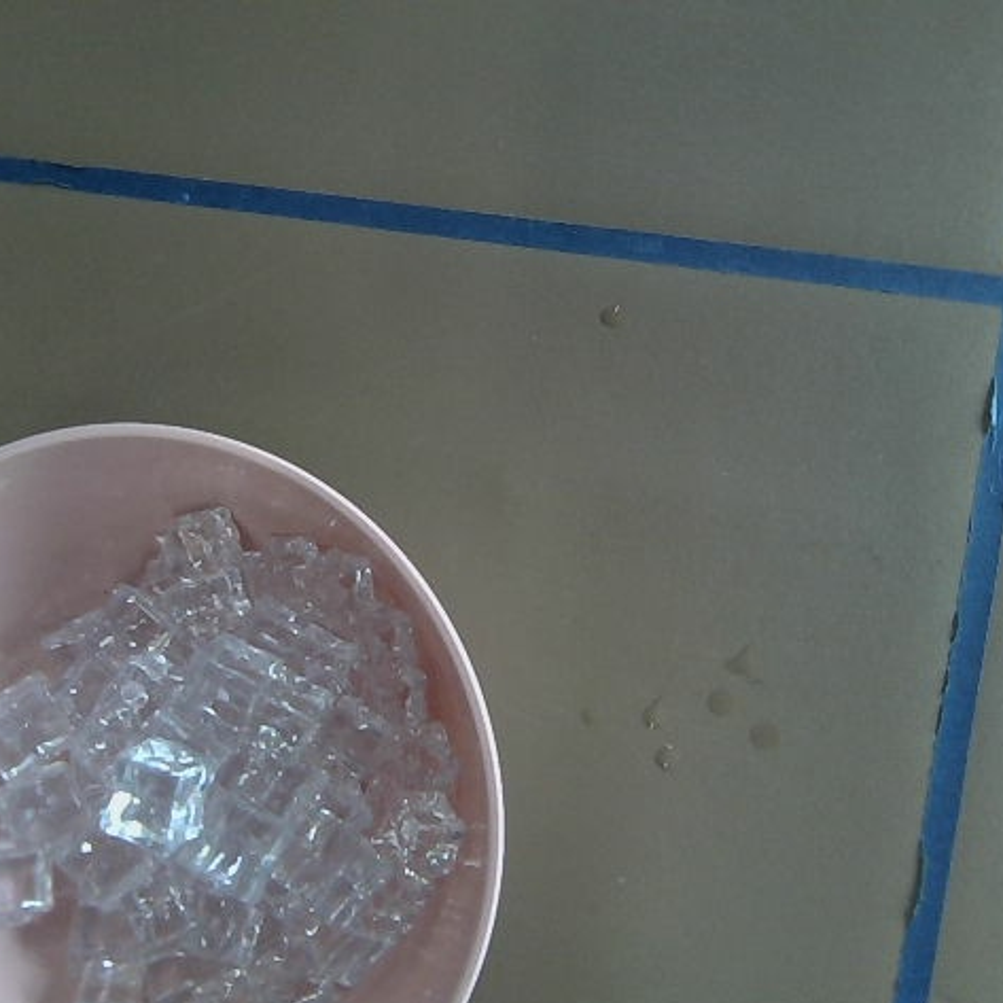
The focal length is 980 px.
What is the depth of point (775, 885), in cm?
31.9
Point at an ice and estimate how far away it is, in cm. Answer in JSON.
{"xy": [9, 891], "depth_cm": 31.2}
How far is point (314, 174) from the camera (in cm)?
35.5
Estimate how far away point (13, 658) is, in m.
0.33
